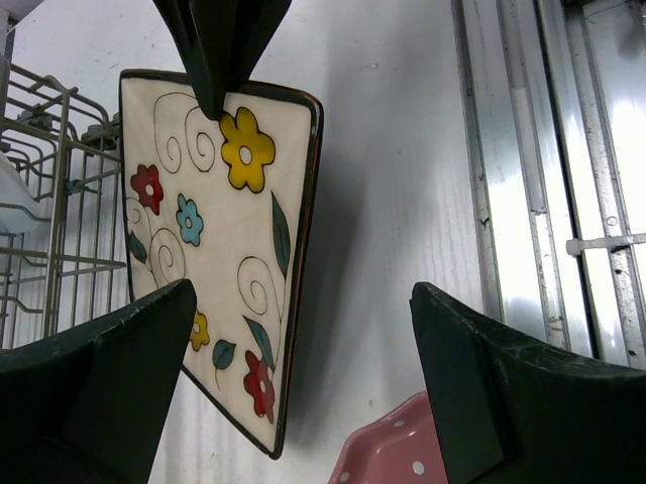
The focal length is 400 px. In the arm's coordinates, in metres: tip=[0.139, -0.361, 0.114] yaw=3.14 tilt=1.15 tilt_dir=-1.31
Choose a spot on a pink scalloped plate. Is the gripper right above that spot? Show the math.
Pink scalloped plate: at (396, 449)
Going straight down, the gripper lands at: (396, 303)
Gap right in the picture ~ 0.000 m
Gap up in the picture ~ -0.080 m
Picture right, in the arm's axes = (cos(yaw), sin(yaw)) = (cos(3.14), sin(3.14)) = (-1.000, 0.002)
Picture up, in the arm's axes = (-sin(yaw), cos(yaw)) = (-0.002, -1.000)
Move = gap right * picture right + gap up * picture up = 0.000 * (-1.000, 0.002) + (-0.080) * (-0.002, -1.000) = (0.000, 0.080) m
New position = tip + move = (0.139, -0.361) + (0.000, 0.080) = (0.139, -0.281) m
Distance to move = sqrt(0.000**2 + 0.080**2) = 0.080 m
Lined up (within 0.02 m)? 0.080 >= 0.02, so no
